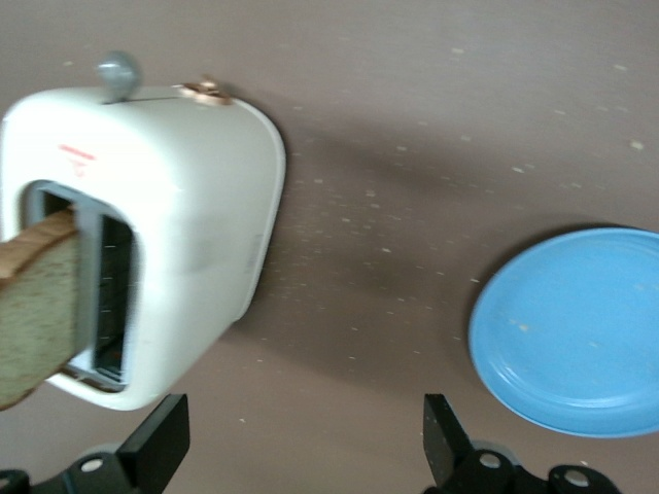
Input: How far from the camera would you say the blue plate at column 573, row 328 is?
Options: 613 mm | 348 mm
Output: 348 mm
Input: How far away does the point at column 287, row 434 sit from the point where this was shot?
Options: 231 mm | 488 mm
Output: 488 mm
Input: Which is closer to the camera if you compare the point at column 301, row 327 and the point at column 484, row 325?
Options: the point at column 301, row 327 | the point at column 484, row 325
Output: the point at column 484, row 325
